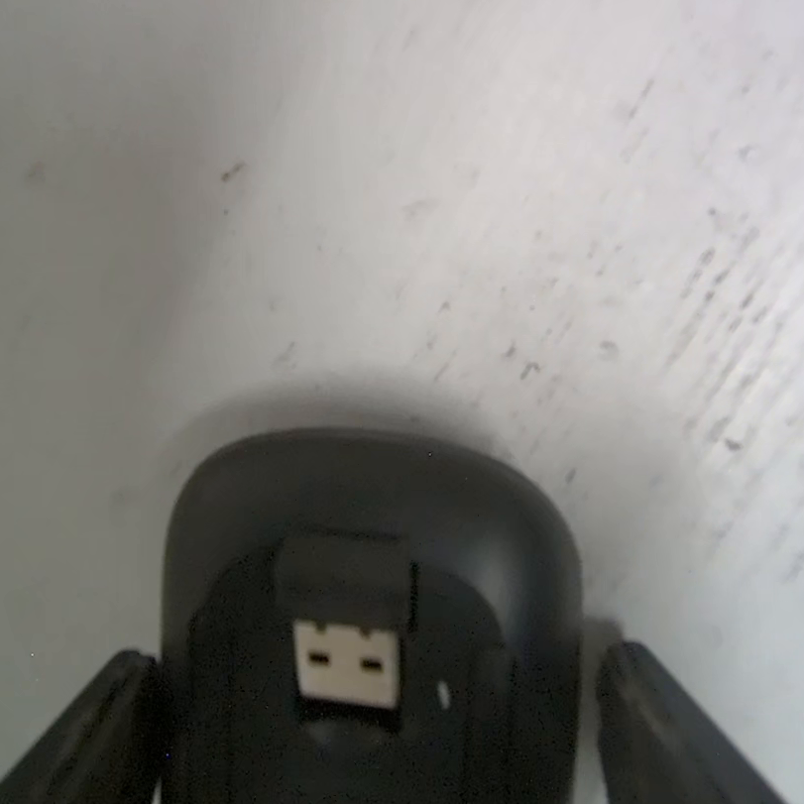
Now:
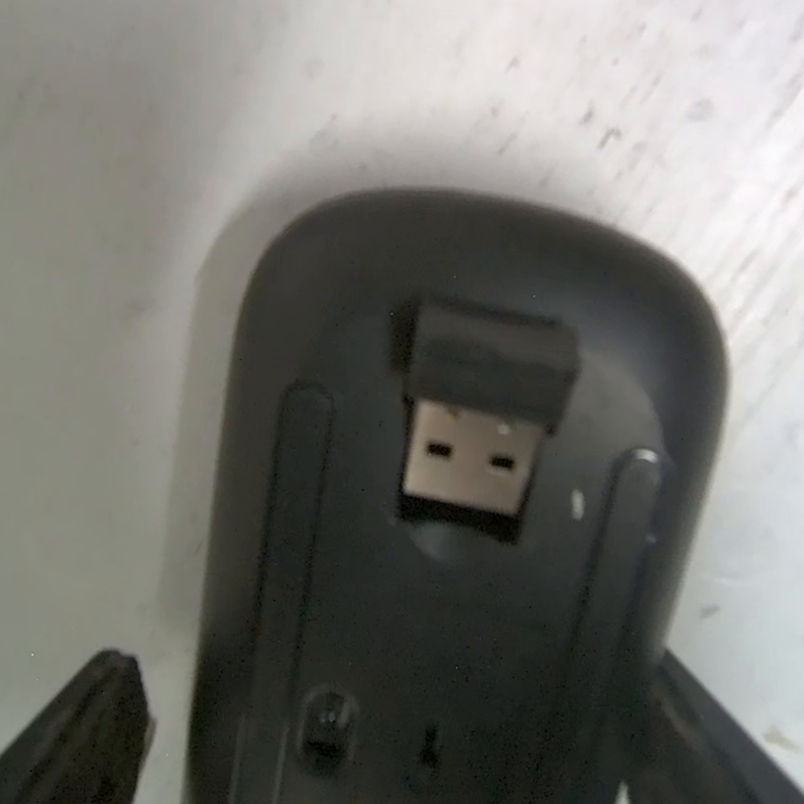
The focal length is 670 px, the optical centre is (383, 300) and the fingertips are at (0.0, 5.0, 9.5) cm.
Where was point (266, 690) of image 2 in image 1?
out of view
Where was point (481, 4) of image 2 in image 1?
[417, 257]
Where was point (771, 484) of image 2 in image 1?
[691, 678]
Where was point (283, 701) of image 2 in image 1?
out of view
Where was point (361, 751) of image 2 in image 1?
out of view
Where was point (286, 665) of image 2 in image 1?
out of view
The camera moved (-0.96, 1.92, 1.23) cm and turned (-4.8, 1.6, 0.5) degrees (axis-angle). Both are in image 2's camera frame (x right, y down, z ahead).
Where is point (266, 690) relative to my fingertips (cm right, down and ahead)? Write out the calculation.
Same point in image 1: out of view, so can't triangulate
Depth ≈ 7.7 cm
Right of the camera ≈ -1.3 cm
Down from the camera ≈ 4.2 cm
Offset = (right, down, depth) - fingertips = (-1.3, 4.2, 7.7) - (0.0, 5.0, 9.5) = (-1.3, -0.8, -1.8) cm
Is that point where the fingertips would close? maybe
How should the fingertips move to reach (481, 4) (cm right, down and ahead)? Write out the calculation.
Same point in image 1: (417, 257)
Lens distortion: small
Without the rotation = (417, 257) rotated by (4.8, -1.6, -0.5) degrees = (398, 200)
Disparity in y = 200 - 4 = 196 px
Pixels from centre = 200 - 300 = -100 px
Depth = (focal length · move down - pixels from centre · move ahead) / disparity = (670 · 1.92 - (-100) · 1.23) / 196 = (1286.4 - (-123)) / 196 = 1409.4 / 196 = 7.2 cm
Right of the camera ≈ 1.1 cm
Down from the camera ≈ -3.0 cm
Offset = (right, down, depth) - fingertips = (1.1, -3.0, 7.2) - (0.0, 5.0, 9.5) = (1.1, -8.0, -2.3) cm
Is that point where the fingertips would close? no
